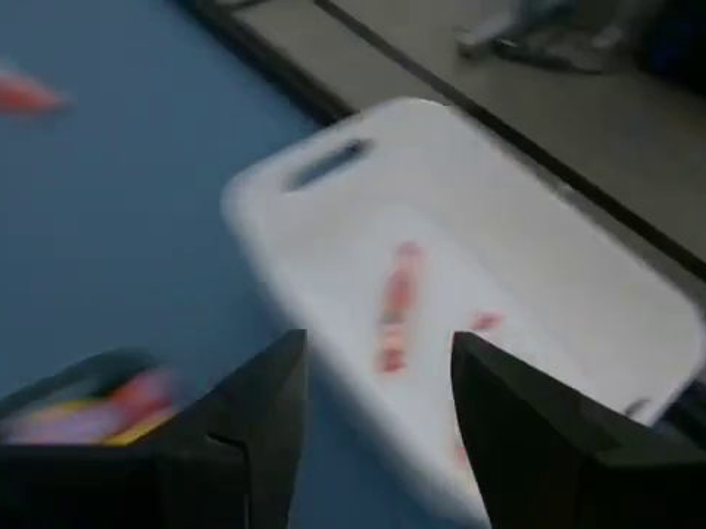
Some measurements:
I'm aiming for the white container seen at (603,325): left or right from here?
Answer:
right
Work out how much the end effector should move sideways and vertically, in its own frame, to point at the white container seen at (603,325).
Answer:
right 12.6 centimetres, down 5.9 centimetres
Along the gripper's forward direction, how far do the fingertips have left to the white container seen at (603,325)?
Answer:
12.4 centimetres
